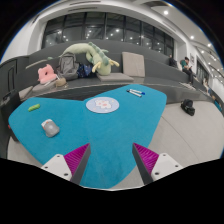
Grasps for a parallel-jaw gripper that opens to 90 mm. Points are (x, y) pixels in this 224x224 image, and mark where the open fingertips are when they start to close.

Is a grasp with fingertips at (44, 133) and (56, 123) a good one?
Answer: Yes

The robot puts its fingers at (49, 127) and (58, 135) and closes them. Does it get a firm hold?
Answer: No

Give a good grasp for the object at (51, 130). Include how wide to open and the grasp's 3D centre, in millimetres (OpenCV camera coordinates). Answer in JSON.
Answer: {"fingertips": [[43, 133], [55, 123]], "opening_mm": 84, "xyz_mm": [-285, 75, 318]}

